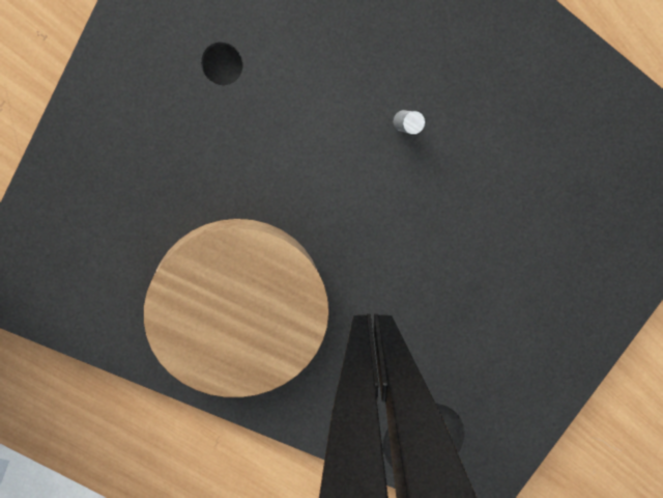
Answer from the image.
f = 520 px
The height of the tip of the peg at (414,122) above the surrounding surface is 1 cm.
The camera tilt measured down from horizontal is 71 deg.
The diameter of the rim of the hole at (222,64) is 1 cm.
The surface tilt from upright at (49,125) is 90 deg.
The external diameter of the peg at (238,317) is 5 cm.
